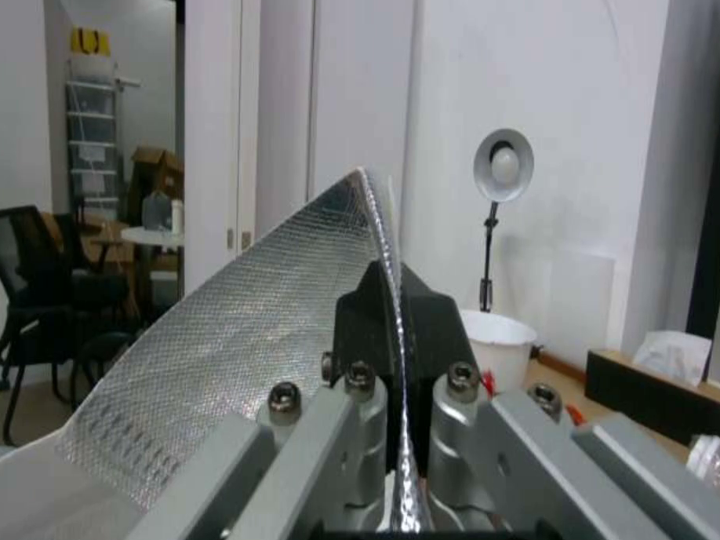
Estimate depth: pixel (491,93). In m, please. The depth is 1.177m.
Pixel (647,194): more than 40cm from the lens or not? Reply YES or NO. YES
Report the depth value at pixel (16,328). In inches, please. It's about 59.2in away.
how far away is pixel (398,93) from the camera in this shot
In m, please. Somewhere near 1.485m.
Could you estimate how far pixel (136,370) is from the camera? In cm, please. I'd say 17.7cm.
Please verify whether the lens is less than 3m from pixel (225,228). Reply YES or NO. YES
